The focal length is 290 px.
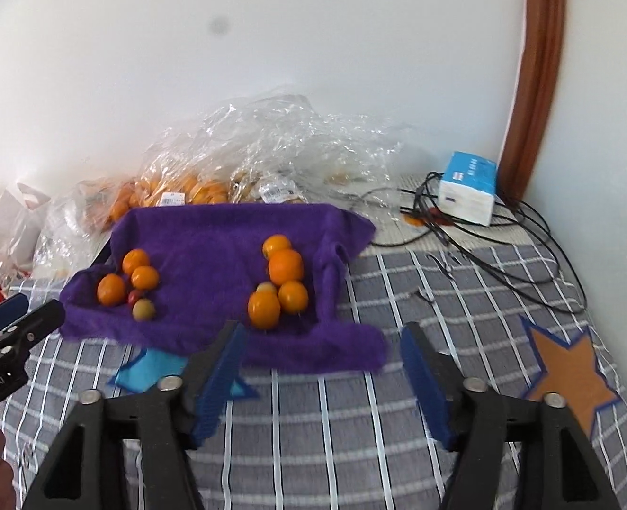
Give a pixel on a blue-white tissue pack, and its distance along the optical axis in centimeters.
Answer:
(467, 189), 37.7 centimeters

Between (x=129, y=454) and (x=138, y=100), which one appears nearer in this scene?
(x=129, y=454)

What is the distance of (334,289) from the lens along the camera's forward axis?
0.285 m

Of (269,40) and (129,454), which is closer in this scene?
(129,454)

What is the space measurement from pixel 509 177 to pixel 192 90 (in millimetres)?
622

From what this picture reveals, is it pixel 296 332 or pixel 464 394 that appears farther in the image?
pixel 296 332

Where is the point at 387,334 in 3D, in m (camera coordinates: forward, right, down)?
(0.278, 0.074, 0.079)

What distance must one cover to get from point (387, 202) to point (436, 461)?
0.353 metres

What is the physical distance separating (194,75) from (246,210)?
0.256 meters

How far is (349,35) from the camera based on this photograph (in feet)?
1.167

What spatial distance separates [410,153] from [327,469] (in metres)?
0.506

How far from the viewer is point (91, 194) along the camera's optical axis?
0.403m

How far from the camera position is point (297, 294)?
287 mm

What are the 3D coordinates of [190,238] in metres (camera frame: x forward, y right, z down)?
(0.396, -0.179, -0.024)

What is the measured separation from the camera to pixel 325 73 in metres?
0.401

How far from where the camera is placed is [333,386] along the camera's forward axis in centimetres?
24.2

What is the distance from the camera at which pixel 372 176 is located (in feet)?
1.465

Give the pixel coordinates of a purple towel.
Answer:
(213, 251)

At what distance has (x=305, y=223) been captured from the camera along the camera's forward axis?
0.385 meters
